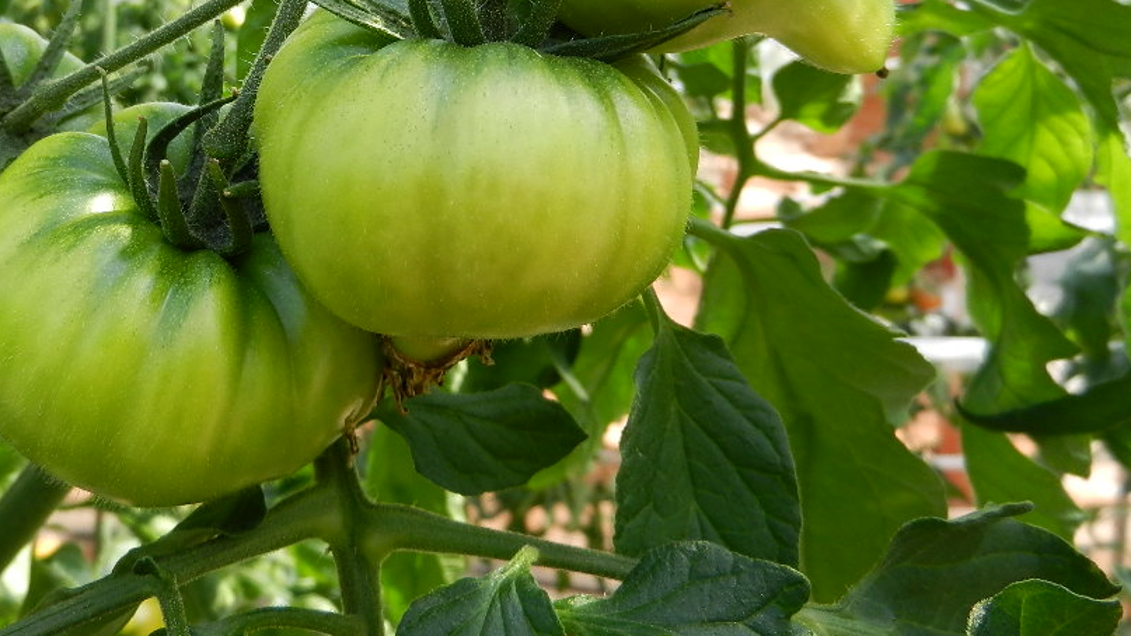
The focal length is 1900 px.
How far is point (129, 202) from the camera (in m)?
0.392
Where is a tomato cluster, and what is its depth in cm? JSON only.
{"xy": [398, 122], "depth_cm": 32.8}
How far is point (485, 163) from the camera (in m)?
0.324
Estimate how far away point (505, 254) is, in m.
0.327
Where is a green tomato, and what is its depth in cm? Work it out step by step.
Position in the image: (465, 182)
Edge pixels: (258, 144), (684, 222)
Size in pixels = sqrt((684 - 258)**2 + (222 - 144)**2) = 433 px
Real size ~ 7.6 cm
Distance from the camera = focal length * real size / size in pixels = 1900 * 7.6 / 433 = 33.3 cm
